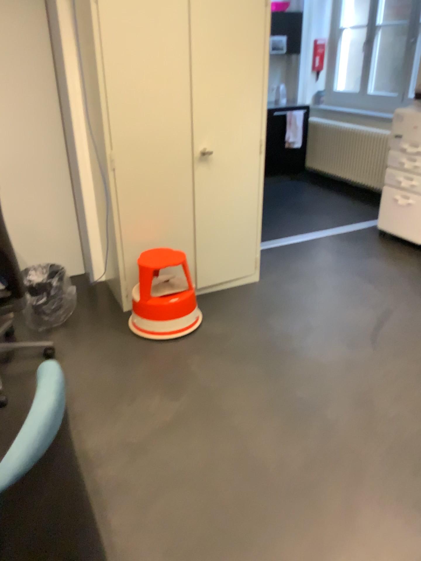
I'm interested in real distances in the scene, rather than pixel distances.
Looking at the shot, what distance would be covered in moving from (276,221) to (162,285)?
200 cm

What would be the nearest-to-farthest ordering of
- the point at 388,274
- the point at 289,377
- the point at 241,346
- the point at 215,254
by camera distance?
the point at 289,377
the point at 241,346
the point at 215,254
the point at 388,274

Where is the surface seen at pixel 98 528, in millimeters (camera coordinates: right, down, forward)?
(-257, 589, 1067)

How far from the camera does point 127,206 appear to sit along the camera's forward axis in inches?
106

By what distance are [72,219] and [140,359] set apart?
1313mm

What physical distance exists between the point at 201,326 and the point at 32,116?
5.57 ft

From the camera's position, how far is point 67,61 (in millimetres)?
2736

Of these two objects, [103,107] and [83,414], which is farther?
[103,107]

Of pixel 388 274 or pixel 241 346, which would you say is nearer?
pixel 241 346

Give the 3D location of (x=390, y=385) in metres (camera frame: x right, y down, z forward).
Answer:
(0.87, 0.54, 2.22)

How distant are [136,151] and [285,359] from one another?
1408mm

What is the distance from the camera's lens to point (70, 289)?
3.09 metres

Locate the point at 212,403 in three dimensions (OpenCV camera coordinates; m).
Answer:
(0.01, 0.60, 2.15)

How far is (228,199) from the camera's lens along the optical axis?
295 centimetres

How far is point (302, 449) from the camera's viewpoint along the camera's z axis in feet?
6.17

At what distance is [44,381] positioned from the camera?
0.86 m

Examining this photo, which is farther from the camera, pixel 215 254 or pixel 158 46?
pixel 215 254

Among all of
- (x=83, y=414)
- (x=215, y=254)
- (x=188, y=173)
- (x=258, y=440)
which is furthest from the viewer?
(x=215, y=254)

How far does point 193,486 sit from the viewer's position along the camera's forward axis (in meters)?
1.73

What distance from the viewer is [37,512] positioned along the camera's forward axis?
78 centimetres

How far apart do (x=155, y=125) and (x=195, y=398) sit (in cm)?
149

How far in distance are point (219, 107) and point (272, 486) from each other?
6.61 feet

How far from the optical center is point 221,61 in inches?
101
